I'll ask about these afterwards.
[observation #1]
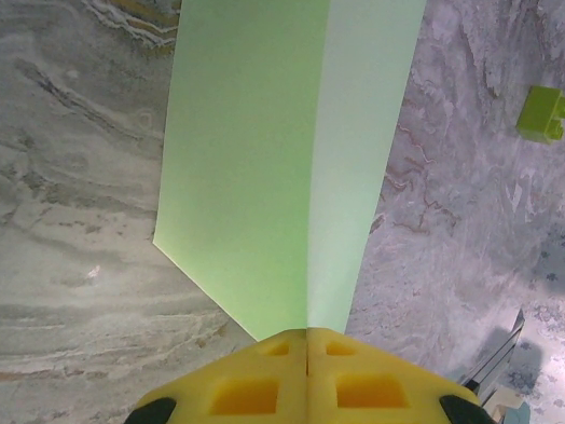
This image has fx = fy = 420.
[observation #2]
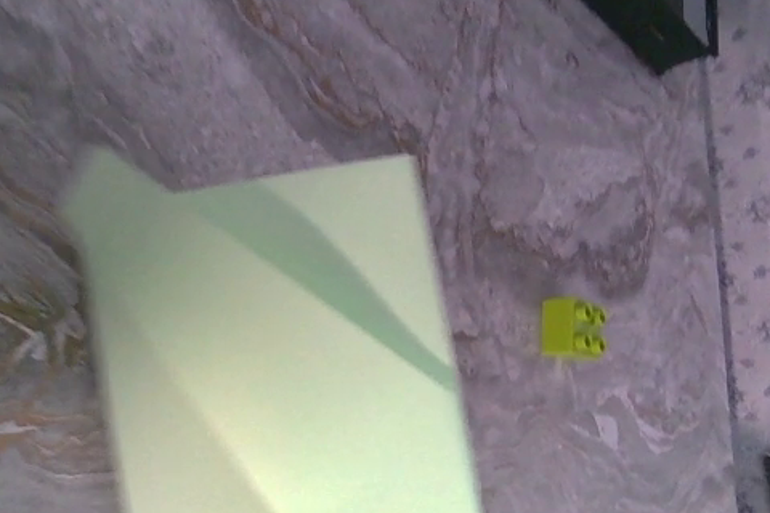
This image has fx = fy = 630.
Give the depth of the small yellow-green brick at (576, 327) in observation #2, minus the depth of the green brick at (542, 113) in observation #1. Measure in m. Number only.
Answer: 0.054
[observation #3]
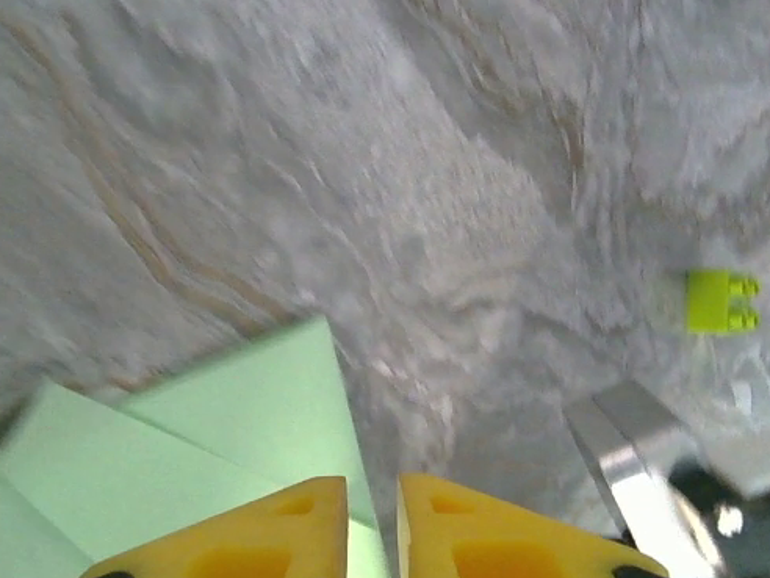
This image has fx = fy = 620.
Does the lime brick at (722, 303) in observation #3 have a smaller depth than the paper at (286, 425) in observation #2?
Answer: no
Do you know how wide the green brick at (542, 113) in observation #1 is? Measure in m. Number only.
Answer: 0.028
